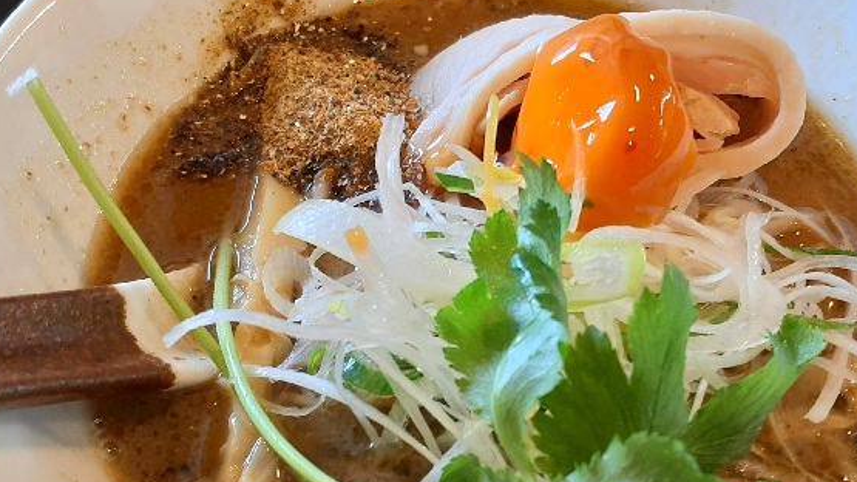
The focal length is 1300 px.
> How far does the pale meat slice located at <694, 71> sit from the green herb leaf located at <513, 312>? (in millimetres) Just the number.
102
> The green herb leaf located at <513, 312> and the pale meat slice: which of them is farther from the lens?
pale meat slice
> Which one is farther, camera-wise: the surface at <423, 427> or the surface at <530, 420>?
surface at <423, 427>
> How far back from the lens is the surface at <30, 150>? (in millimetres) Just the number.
247
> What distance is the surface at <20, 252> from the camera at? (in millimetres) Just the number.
244
